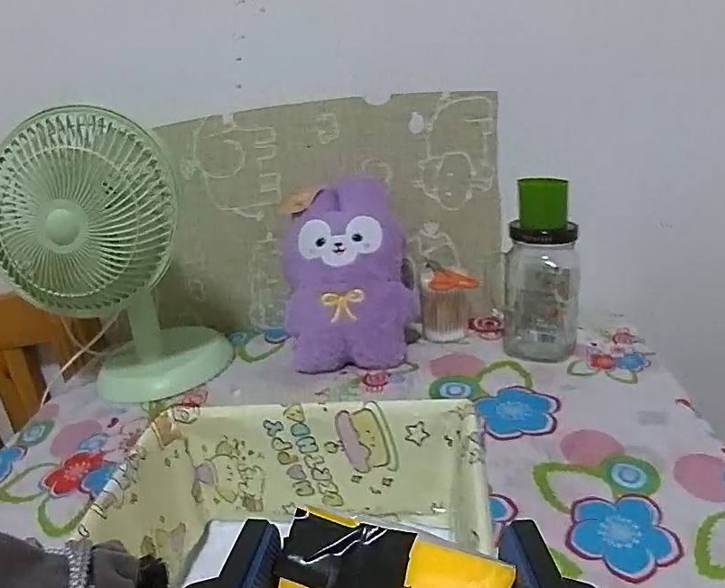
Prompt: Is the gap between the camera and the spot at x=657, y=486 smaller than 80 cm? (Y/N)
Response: Y

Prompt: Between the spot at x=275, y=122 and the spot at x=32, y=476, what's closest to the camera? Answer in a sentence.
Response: Depth-wise, of the spot at x=275, y=122 and the spot at x=32, y=476, the nearer is the spot at x=32, y=476.

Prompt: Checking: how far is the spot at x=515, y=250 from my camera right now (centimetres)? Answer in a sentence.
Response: The spot at x=515, y=250 appears at a camera distance of 54.8 cm.

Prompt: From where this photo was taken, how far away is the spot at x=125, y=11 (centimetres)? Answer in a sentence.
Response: The spot at x=125, y=11 lies at roughly 60.7 cm from the camera.

